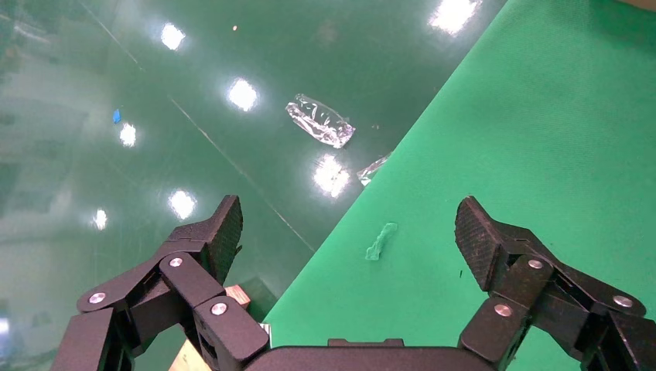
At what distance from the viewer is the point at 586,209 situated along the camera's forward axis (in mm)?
186

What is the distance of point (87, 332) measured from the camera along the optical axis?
0.080 metres

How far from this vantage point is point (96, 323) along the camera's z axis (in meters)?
0.083

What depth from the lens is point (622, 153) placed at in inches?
7.14

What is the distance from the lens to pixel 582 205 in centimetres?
18.7

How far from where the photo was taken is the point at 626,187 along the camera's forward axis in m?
0.180

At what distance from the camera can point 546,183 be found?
0.637 feet

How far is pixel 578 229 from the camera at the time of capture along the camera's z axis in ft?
0.612

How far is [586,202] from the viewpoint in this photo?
186mm
